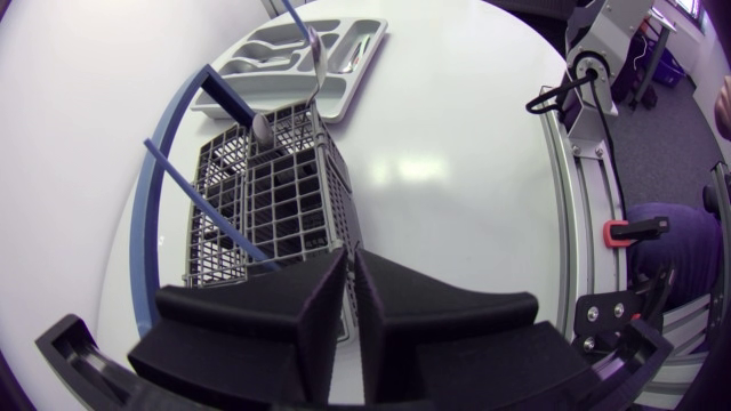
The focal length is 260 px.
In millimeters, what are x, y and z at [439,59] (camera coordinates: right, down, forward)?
(146, -219, 393)

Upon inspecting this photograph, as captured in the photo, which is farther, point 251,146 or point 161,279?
point 161,279

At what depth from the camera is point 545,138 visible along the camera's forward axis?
27.8cm

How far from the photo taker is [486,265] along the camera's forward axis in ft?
0.780

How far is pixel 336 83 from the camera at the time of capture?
390 millimetres

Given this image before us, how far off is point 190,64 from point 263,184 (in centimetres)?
75.7

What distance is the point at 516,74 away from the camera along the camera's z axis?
0.339 meters

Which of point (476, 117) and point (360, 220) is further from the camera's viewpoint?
point (476, 117)

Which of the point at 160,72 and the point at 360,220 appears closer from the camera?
the point at 360,220

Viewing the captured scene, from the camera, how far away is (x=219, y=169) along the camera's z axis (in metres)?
0.244

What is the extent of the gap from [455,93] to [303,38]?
15.44 inches

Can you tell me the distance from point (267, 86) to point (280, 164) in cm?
30.8

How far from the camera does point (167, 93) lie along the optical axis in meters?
0.598

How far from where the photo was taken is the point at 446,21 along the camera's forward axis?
17.72 inches

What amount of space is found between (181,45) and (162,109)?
8.89 inches

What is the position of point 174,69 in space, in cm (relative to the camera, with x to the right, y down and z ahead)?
(-56.4, -36.6, 60.3)

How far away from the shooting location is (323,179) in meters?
0.190

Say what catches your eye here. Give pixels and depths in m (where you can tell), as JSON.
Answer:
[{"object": "basket", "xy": [268, 206], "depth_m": 0.193}, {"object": "blue-handled utensil", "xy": [201, 203]}]
